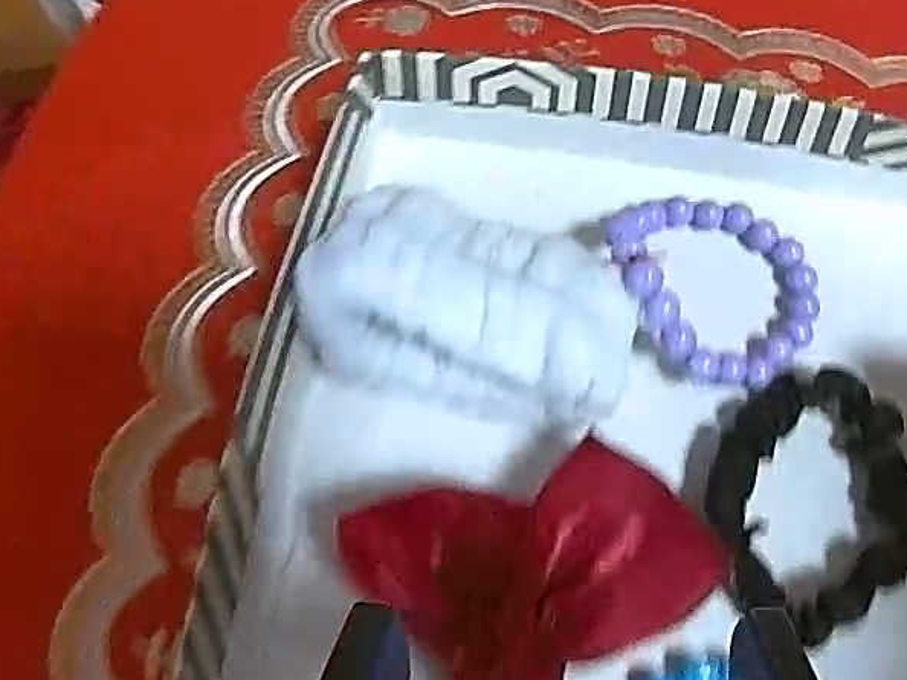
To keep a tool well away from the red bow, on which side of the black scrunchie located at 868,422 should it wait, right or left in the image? Right
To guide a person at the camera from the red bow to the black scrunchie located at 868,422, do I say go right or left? Right
